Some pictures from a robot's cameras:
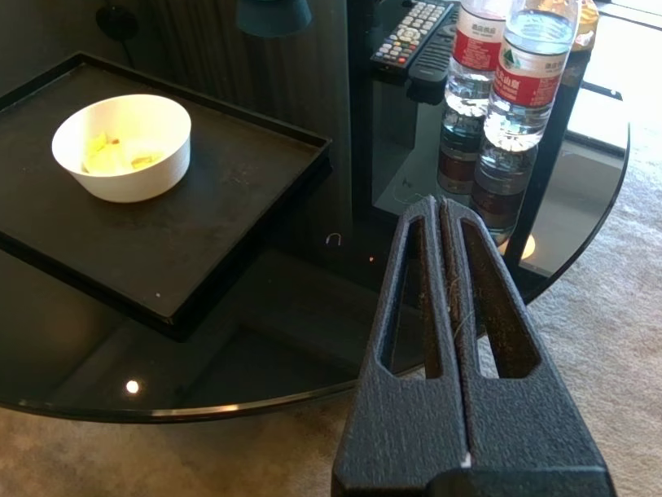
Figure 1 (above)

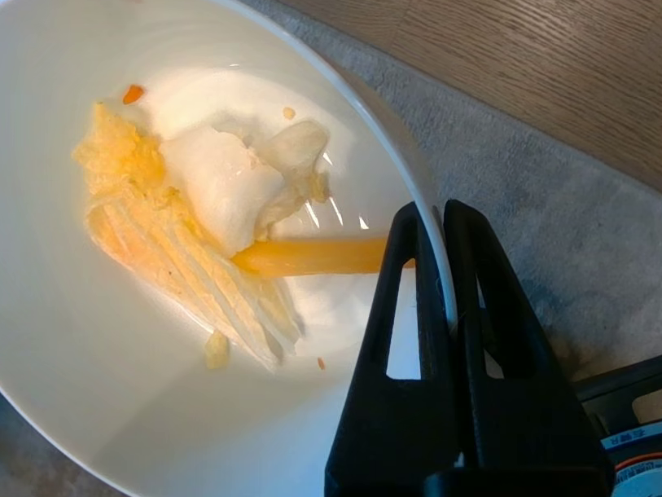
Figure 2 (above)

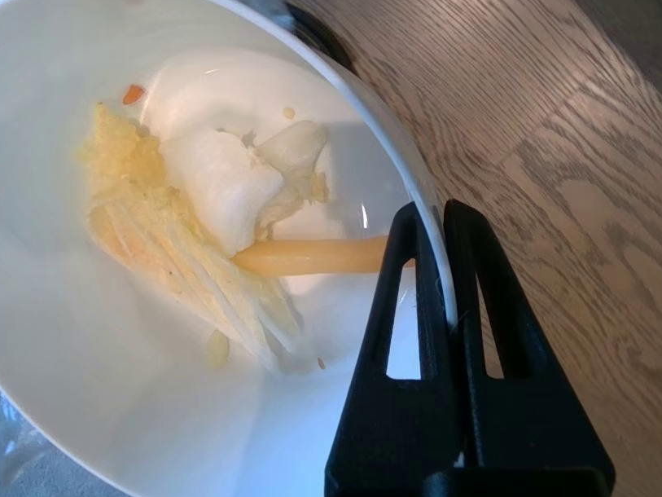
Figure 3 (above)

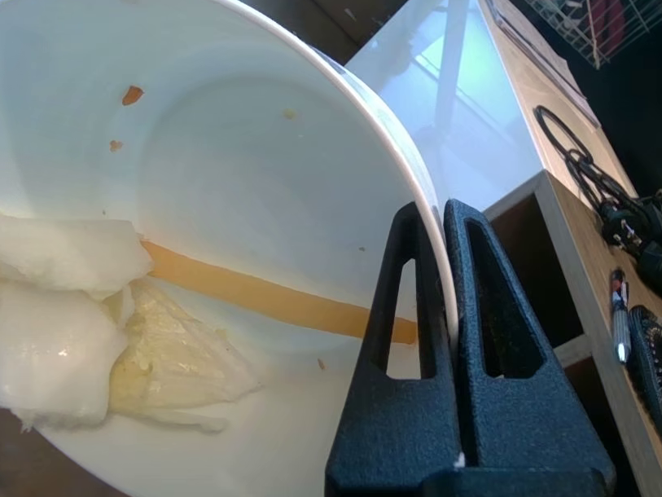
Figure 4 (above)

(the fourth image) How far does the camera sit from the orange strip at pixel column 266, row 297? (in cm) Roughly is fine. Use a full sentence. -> The camera sees the orange strip at pixel column 266, row 297 at a depth of 16cm.
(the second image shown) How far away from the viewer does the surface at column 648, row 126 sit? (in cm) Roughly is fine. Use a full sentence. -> Seen from the camera, the surface at column 648, row 126 lies at a depth of 66cm.
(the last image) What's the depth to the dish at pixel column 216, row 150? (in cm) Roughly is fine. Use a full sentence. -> Relative to the camera, the dish at pixel column 216, row 150 sits at a depth of 15cm.
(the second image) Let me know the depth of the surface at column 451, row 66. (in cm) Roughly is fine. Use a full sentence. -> The estimated depth of the surface at column 451, row 66 from the camera is 71cm.
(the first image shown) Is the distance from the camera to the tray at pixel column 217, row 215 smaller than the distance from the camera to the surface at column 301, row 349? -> nope
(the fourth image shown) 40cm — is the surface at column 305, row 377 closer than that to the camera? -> yep
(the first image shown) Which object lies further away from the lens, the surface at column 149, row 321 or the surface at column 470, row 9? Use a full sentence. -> Given the surface at column 149, row 321 and the surface at column 470, row 9, the farther one from the lens is the surface at column 470, row 9.
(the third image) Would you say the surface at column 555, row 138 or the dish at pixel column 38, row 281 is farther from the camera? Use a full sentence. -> Of the surface at column 555, row 138 and the dish at pixel column 38, row 281, the more distant from the viewpoint is the surface at column 555, row 138.
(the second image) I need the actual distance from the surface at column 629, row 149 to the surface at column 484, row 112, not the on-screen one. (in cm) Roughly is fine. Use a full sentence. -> The surface at column 629, row 149 and the surface at column 484, row 112 sit about 21cm from each other.
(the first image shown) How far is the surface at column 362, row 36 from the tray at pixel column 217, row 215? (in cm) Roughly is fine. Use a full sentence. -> The vector from the surface at column 362, row 36 to the tray at pixel column 217, row 215 has a length of 37cm.
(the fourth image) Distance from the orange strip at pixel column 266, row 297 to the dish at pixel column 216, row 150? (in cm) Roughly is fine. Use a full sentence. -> The orange strip at pixel column 266, row 297 lies at a distance from the dish at pixel column 216, row 150 of about 4cm.
